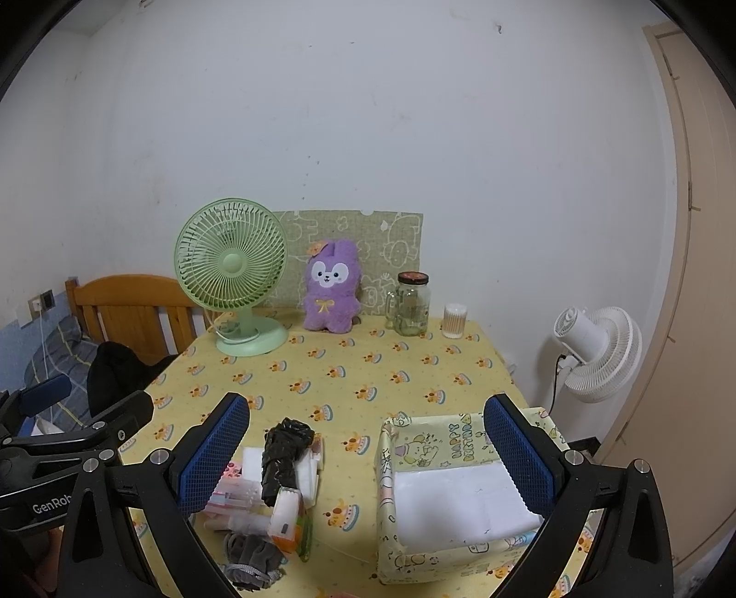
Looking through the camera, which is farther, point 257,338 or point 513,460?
point 257,338

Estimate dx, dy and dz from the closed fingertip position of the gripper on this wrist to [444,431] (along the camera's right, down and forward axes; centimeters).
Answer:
(8.2, 8.6, 14.5)

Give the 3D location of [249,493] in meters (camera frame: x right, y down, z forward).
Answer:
(-0.123, 0.188, 0.238)

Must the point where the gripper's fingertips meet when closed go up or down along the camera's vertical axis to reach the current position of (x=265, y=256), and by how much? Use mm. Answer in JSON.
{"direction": "up", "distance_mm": 142}

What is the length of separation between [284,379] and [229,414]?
42.7cm

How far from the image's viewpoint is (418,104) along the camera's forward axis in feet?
1.824

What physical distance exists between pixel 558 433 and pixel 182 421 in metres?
0.518

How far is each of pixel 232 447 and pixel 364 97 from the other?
29.73 inches

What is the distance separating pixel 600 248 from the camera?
25.77 inches

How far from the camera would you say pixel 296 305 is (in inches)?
30.62

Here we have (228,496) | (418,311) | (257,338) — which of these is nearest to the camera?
(228,496)

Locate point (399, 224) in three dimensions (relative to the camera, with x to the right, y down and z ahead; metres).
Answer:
(0.085, -0.227, 0.683)

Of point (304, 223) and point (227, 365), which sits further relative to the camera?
point (304, 223)

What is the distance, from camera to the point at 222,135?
0.589 meters

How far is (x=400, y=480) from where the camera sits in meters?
0.289

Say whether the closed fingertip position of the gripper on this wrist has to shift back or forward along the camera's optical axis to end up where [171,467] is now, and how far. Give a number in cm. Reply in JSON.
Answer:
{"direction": "back", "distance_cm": 7.1}

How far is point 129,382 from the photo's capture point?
654 mm

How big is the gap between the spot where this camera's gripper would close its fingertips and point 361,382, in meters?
0.376

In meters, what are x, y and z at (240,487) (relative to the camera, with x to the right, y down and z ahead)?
(-0.135, 0.185, 0.243)

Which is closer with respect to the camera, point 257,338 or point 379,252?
point 257,338

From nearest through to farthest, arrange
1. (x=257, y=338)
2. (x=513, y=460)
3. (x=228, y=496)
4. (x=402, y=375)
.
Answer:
(x=513, y=460), (x=228, y=496), (x=402, y=375), (x=257, y=338)

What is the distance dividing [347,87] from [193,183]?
0.497 meters

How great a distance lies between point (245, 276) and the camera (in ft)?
1.547

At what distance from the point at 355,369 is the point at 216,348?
0.326 metres

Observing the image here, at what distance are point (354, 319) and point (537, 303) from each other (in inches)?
21.38

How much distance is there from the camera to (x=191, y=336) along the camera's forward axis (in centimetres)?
80.6

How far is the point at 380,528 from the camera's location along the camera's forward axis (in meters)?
0.180
